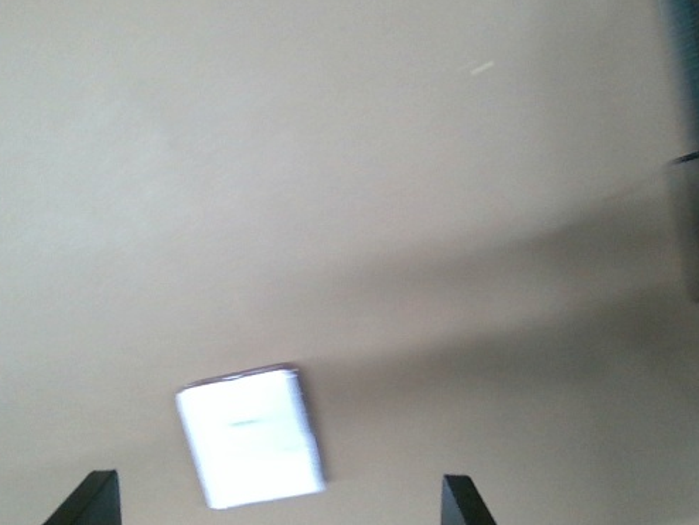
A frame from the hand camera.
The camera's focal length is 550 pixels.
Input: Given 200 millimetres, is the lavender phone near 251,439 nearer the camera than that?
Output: Nope.
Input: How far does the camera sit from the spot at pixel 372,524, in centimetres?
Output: 36.3 centimetres or so.
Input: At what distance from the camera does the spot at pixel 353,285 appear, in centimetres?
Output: About 34.4 centimetres.
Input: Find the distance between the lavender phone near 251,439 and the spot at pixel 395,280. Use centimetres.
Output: It comes to 14.0 centimetres.
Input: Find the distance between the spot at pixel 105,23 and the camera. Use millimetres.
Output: Depth: 322 millimetres.
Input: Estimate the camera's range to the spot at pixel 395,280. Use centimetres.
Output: It's 34.5 centimetres away.
